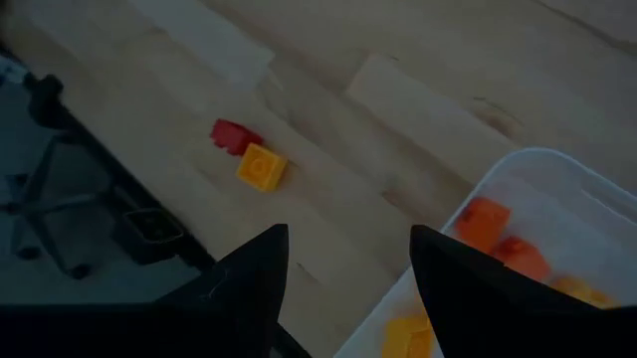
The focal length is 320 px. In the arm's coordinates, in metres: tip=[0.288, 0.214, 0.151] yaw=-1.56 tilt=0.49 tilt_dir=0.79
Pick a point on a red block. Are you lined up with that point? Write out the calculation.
Red block: pixel (231, 135)
Where the gripper would land: (404, 200)
Error right in the image ≈ -0.143 m
Error up in the image ≈ 0.054 m
Image right, in the arm's axes = (cos(yaw), sin(yaw)) = (cos(-1.56), sin(-1.56)) = (0.011, -1.000)
Image up, in the arm's axes = (-sin(yaw), cos(yaw)) = (1.000, 0.011)
Move = error right × image right + error up × image up = -0.143 × (0.011, -1.000) + 0.054 × (1.000, 0.011) = (0.052, 0.144) m
Target = tip + move = (0.288, 0.214) + (0.052, 0.144) = (0.340, 0.358) m
Length of the move = √(0.052² + 0.144²) = 0.153 m
Lined up (within 0.02 m)? 0.153 ≥ 0.02, so no
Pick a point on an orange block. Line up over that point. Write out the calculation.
Orange block: pixel (481, 224)
Where the gripper would land: (404, 200)
Error right in the image ≈ 0.053 m
Error up in the image ≈ -0.012 m
Image right, in the arm's axes = (cos(yaw), sin(yaw)) = (cos(-1.56), sin(-1.56)) = (0.011, -1.000)
Image up, in the arm's axes = (-sin(yaw), cos(yaw)) = (1.000, 0.011)
Move = error right × image right + error up × image up = 0.053 × (0.011, -1.000) + (-0.012) × (1.000, 0.011) = (-0.011, -0.053) m
Target = tip + move = (0.288, 0.214) + (-0.011, -0.053) = (0.277, 0.161) m
Length of the move = √((-0.011)² + (-0.053)²) = 0.054 m
Lined up already (within 0.02 m)? 0.054 ≥ 0.02, so no
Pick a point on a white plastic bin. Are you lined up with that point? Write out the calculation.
White plastic bin: pixel (573, 212)
Where the gripper would land: (404, 200)
Error right in the image ≈ 0.114 m
Error up in the image ≈ -0.004 m
Image right, in the arm's axes = (cos(yaw), sin(yaw)) = (cos(-1.56), sin(-1.56)) = (0.011, -1.000)
Image up, in the arm's axes = (-sin(yaw), cos(yaw)) = (1.000, 0.011)
Move = error right × image right + error up × image up = 0.114 × (0.011, -1.000) + (-0.004) × (1.000, 0.011) = (-0.003, -0.114) m
Target = tip + move = (0.288, 0.214) + (-0.003, -0.114) = (0.285, 0.100) m
Length of the move = √((-0.003)² + (-0.114)²) = 0.114 m
Lined up (within 0.02 m)? 0.114 ≥ 0.02, so no
